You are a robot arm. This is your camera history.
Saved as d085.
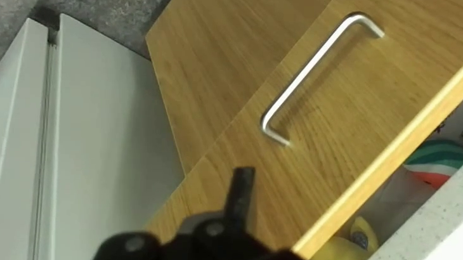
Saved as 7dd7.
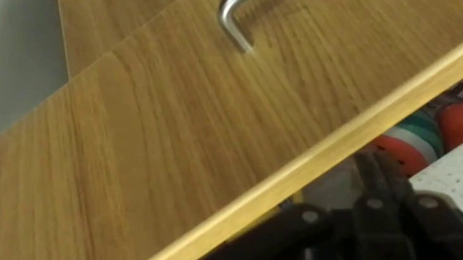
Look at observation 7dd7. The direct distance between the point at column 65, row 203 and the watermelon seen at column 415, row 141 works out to 24.1 cm.
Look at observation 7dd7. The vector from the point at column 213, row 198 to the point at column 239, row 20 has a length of 10.2 cm.
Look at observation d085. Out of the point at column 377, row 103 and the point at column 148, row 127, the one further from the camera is the point at column 148, row 127.
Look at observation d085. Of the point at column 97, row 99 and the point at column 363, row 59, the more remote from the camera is the point at column 97, row 99.
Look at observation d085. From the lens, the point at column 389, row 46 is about 30.1 cm away.
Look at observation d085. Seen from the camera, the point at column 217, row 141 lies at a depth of 41.5 cm.
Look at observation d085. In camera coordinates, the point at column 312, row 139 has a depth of 32.4 cm.
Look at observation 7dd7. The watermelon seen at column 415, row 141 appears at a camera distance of 33.9 cm.
